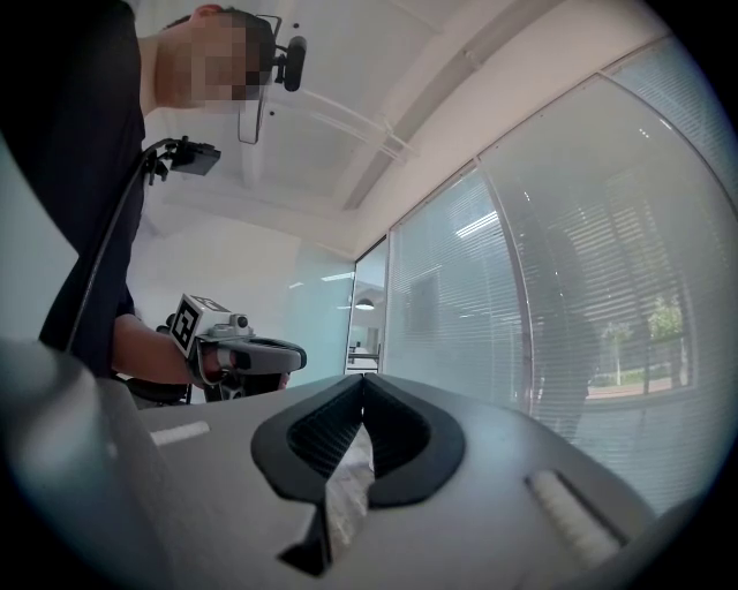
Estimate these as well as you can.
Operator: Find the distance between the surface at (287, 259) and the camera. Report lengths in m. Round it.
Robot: 1.84 meters.
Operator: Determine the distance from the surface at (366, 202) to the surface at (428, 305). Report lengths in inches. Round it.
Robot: 75 inches.
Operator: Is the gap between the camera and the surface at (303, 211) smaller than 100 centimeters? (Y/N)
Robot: N.
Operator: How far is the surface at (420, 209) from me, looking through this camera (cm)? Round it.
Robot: 128 centimeters.
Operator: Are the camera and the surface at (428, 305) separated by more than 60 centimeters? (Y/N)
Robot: Y.
